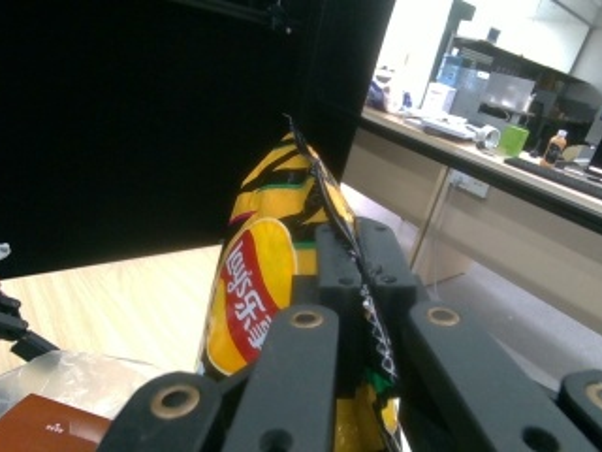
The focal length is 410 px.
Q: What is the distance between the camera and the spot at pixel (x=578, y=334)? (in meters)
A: about 1.99m
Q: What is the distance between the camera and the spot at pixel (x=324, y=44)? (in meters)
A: about 1.50m
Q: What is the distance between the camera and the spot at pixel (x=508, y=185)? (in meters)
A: about 1.09m
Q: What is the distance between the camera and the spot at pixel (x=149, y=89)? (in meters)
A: about 1.29m
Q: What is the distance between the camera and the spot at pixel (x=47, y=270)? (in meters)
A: about 1.37m
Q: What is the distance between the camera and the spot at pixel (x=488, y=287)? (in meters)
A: about 2.22m
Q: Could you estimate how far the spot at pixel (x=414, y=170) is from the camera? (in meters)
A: about 1.86m
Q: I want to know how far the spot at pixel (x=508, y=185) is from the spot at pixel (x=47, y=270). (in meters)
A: about 1.45m
